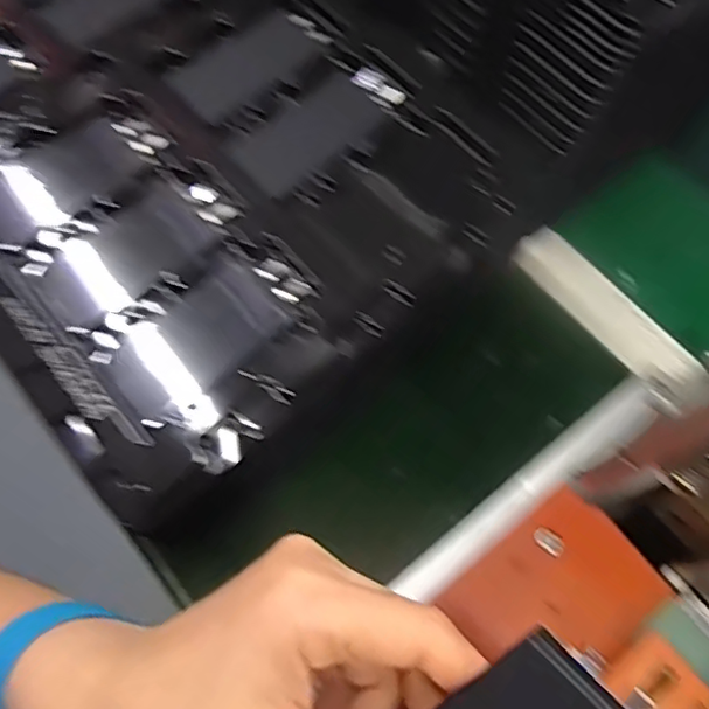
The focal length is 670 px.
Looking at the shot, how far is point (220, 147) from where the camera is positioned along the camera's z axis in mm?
350

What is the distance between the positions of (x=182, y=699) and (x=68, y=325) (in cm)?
18.0

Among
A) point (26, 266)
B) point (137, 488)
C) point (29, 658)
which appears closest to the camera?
point (29, 658)

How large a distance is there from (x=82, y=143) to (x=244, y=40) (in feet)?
0.362

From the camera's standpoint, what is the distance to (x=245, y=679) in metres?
0.195

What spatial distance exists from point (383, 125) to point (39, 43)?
25.4 cm

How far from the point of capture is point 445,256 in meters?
0.345

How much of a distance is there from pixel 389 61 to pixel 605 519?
26.4 centimetres

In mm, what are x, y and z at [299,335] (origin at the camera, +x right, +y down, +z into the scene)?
(-26, -10, 315)

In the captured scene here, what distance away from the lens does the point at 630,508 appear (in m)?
0.292

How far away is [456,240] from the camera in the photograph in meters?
0.345

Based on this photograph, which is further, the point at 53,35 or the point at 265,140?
the point at 53,35

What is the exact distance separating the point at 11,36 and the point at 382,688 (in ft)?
1.531

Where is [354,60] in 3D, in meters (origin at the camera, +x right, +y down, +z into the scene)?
(0.000, -0.168, 0.372)

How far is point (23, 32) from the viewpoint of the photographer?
0.442 m

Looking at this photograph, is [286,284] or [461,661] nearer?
[461,661]

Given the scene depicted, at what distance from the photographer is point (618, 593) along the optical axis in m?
0.279

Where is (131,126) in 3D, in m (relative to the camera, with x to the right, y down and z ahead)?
(-0.121, -0.124, 0.356)

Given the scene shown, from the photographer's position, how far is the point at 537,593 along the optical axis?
28.6 cm

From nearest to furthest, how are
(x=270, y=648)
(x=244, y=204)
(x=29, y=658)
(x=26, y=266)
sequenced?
1. (x=270, y=648)
2. (x=29, y=658)
3. (x=26, y=266)
4. (x=244, y=204)

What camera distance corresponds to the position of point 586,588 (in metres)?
0.282

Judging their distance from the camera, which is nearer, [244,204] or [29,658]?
[29,658]

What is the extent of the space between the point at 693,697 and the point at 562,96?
0.285m
